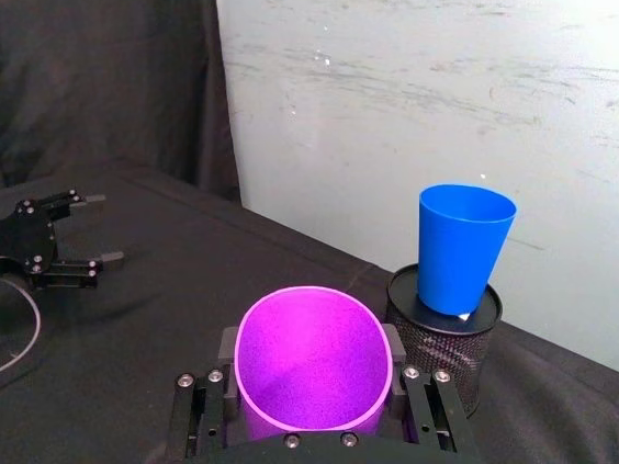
the blue cup at (448, 230) camera depth: 28.1 cm.
the blue cup at (448, 230) width, estimated: 5.2 cm.
the blue cup at (448, 230) actual length: 9.6 cm.
